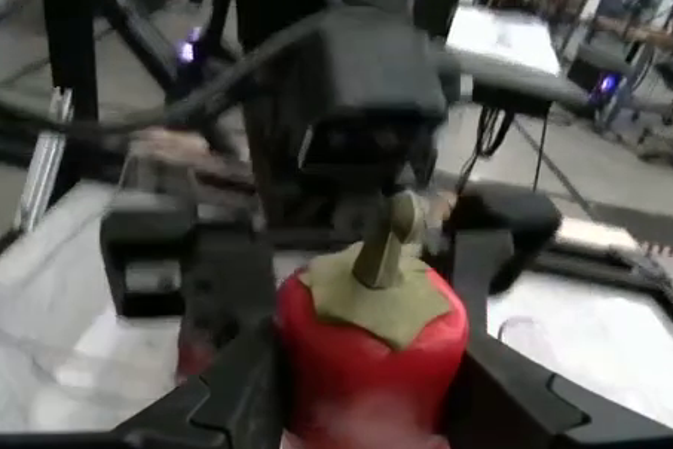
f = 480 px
<question>Estimate the distance from the camera to the red pepper at (366,362).</question>
<answer>8.2 centimeters.</answer>
